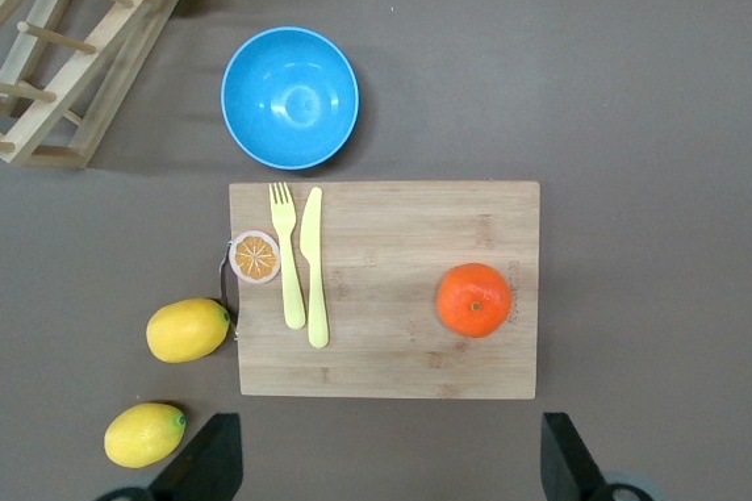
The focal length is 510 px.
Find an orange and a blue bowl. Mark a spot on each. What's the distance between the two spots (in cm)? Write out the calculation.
Orange: at (475, 295), depth ≈ 48.8 cm
Blue bowl: at (291, 91), depth ≈ 52.3 cm
Difference in the image plane ≈ 27.7 cm
Depth difference = 52.3 - 48.8 = 3.5 cm
Straight-line distance = √(difference in the image plane² + depth difference²) = √(27.7² + 3.5²) = 27.9 cm
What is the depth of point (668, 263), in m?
0.545
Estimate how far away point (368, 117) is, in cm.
53.9
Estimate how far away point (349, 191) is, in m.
0.538
